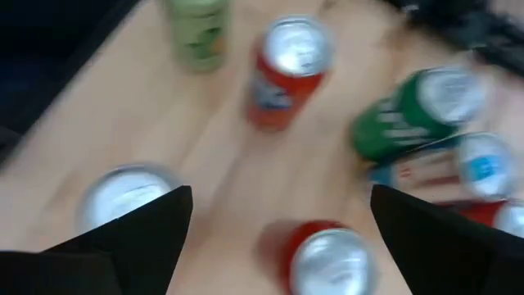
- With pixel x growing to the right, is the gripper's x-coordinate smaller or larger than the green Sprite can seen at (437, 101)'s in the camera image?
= smaller
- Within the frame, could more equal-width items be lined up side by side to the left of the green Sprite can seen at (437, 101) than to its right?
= yes
